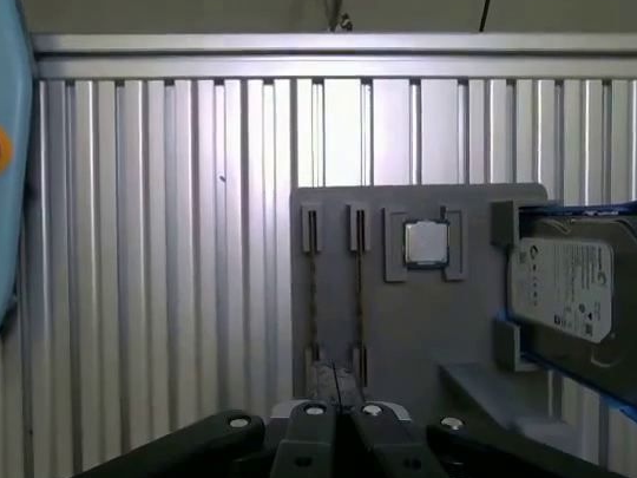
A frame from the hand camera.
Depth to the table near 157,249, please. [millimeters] About 369 millimeters.
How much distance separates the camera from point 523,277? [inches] About 13.8 inches.
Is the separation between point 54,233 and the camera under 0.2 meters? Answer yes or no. No.
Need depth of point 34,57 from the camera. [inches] About 14.2 inches.
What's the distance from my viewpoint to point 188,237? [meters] About 0.370 meters.
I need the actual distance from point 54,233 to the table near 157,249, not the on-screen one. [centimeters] About 8.3 centimeters.
